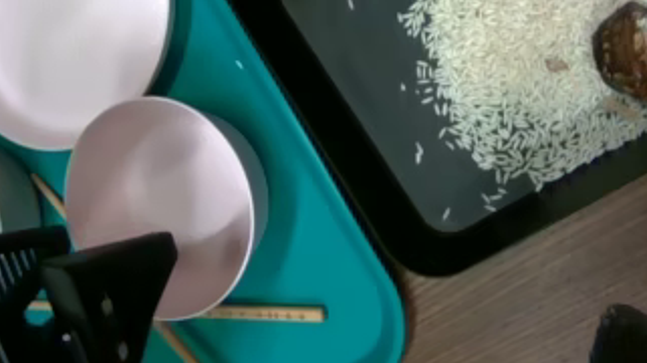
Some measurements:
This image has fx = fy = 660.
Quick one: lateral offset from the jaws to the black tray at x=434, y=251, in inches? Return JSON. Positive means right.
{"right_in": 3.1}

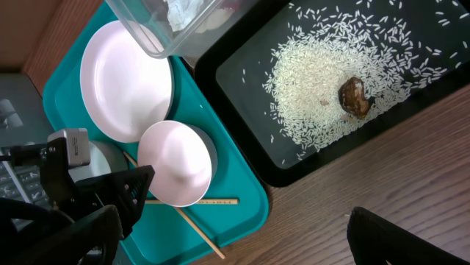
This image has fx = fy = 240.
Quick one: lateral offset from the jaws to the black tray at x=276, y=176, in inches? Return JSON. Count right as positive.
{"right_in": 2.2}

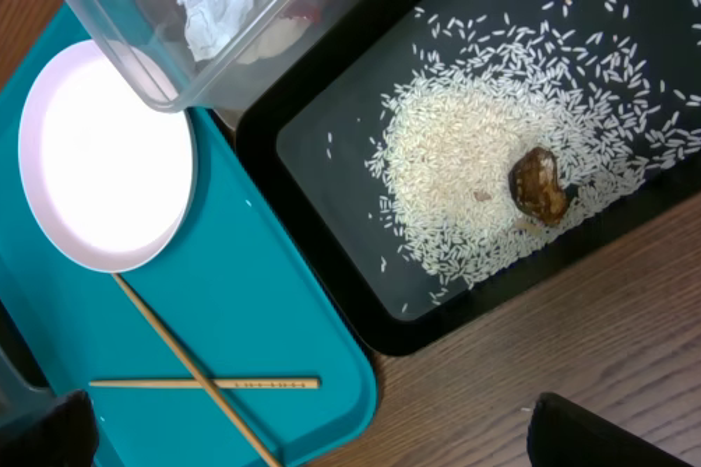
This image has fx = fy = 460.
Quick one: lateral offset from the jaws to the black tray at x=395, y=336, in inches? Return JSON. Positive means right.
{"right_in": 2.3}

